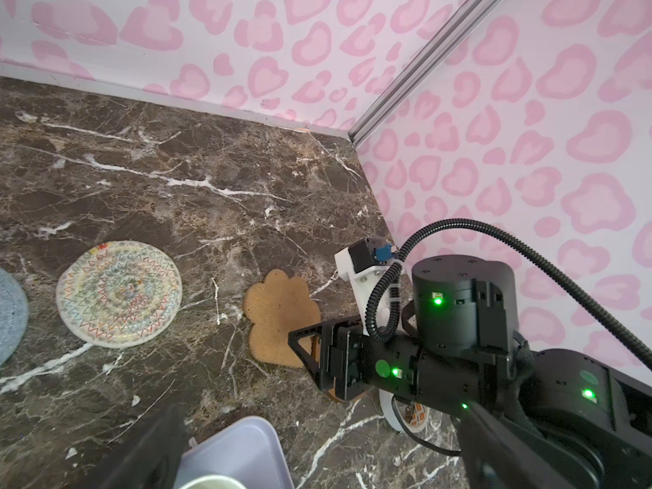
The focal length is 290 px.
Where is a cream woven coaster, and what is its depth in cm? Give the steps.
Pixel: (118, 293)
Opposite edges: (103, 243), (136, 345)
Size in pixels = sqrt((136 - 103)**2 + (345 - 243)**2) = 107 px
Real size ~ 10.5 cm
Distance from the camera = focal length * real size / size in pixels = 290 * 10.5 / 107 = 28.5 cm
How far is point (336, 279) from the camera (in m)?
0.483
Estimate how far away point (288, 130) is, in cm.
56.1
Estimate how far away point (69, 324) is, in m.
0.259
